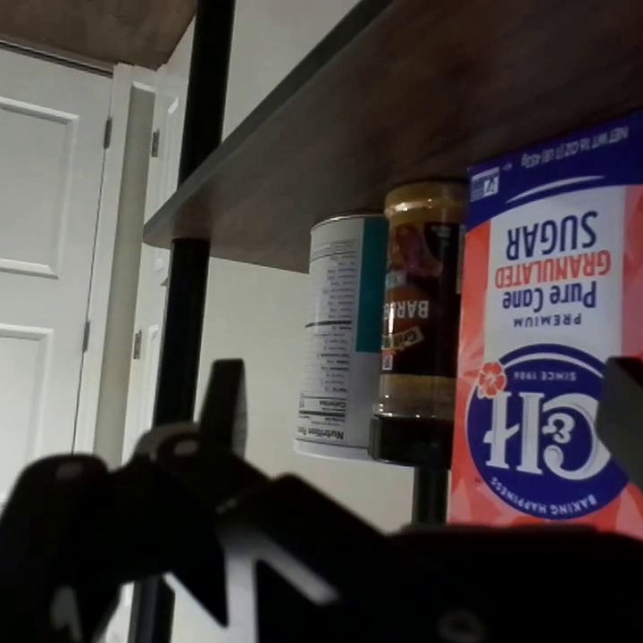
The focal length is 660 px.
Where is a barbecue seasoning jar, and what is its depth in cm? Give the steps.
Position in the image: (426, 206)
Edges: (409, 463), (427, 182)
Apparent span = sqrt((427 - 409)**2 + (463 - 182)**2) = 282 px
True span ~ 13.3 cm
Depth = focal length * true span / apparent span = 660 * 13.3 / 282 = 31.1 cm
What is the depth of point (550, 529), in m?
0.10
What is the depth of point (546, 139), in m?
0.26
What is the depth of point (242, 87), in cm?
162.7
